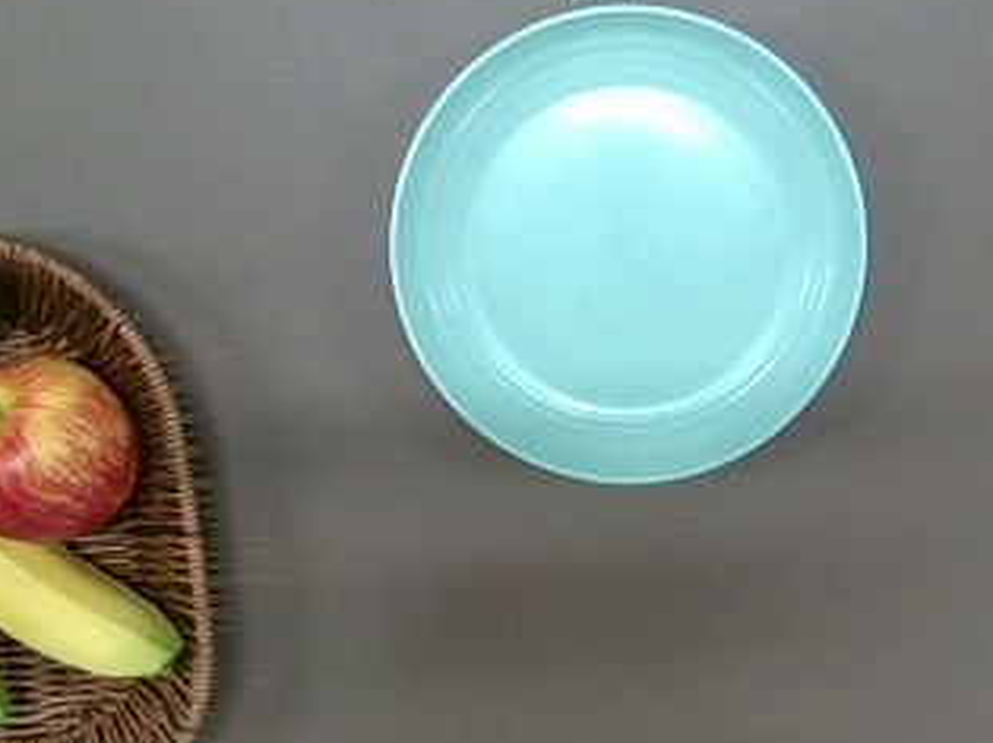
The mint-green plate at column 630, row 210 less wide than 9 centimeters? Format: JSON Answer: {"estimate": false}
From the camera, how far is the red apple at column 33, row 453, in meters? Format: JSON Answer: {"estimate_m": 0.480}
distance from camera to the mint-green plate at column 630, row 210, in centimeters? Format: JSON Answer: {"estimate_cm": 52.5}
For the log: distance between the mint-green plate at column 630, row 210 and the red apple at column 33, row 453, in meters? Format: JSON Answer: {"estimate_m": 0.260}
